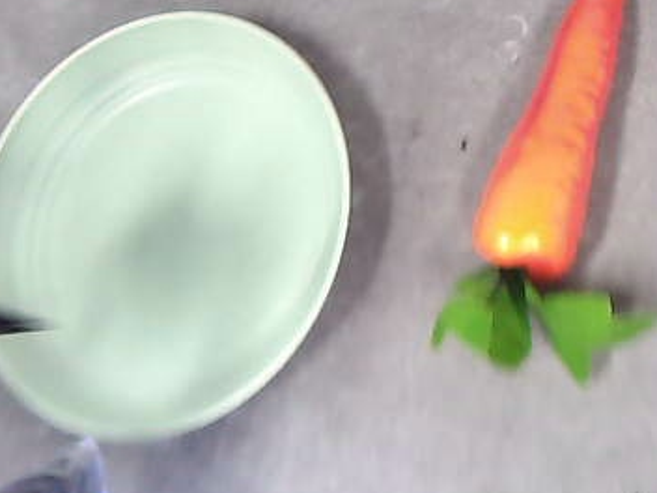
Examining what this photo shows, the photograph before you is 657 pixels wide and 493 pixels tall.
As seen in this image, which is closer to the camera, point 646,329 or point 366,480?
point 646,329

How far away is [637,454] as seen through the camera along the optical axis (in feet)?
1.020

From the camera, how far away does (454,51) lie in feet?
1.266

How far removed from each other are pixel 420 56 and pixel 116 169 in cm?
16.4

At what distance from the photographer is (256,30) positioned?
397 millimetres

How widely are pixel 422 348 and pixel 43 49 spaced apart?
0.275 meters

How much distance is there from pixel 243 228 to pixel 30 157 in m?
0.129

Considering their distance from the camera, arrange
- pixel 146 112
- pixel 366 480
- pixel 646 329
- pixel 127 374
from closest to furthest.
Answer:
1. pixel 646 329
2. pixel 366 480
3. pixel 127 374
4. pixel 146 112

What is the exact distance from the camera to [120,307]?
0.419m

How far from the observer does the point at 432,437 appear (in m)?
0.344

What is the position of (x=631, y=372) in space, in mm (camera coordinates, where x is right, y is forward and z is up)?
(119, 319, -49)

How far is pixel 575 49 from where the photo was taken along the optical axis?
0.340 metres

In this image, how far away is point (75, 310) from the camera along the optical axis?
42.8 cm

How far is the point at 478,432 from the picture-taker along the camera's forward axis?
1.105 ft

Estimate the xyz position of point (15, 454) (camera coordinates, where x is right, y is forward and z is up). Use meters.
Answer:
(-0.152, 0.420, -0.102)

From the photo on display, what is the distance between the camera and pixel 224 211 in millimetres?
410

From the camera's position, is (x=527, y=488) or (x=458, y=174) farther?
(x=458, y=174)

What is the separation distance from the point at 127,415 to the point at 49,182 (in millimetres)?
136

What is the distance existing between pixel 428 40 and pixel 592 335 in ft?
0.535

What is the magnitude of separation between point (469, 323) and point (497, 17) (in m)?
0.153

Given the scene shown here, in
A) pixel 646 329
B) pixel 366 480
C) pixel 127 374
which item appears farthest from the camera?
pixel 127 374

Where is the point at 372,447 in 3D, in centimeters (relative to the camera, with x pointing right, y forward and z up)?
(1.8, 35.2, -8.5)
